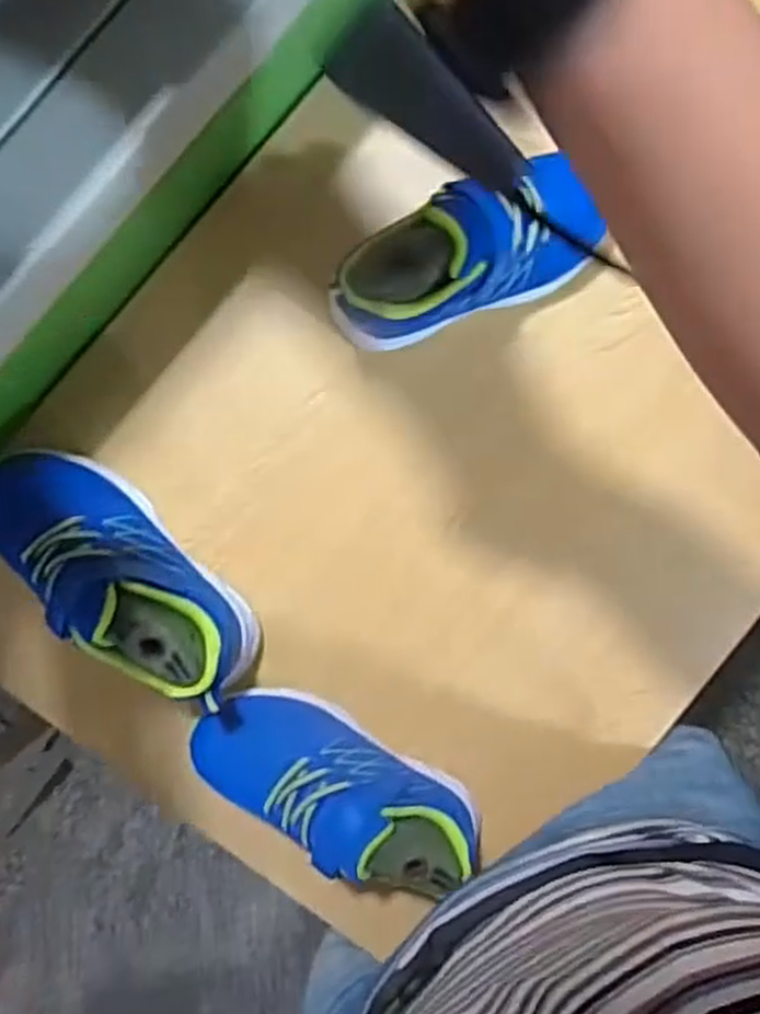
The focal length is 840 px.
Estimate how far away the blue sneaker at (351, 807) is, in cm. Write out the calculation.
Edge pixels: (204, 716), (471, 876)
Actual size across the line of sight ~ 19.9 cm
Apparent size = sqrt((471 - 204)**2 + (876 - 716)**2) = 311 px
Distance from the camera = focal length * actual size / apparent size = 840 * 19.9 / 311 = 53.7 cm
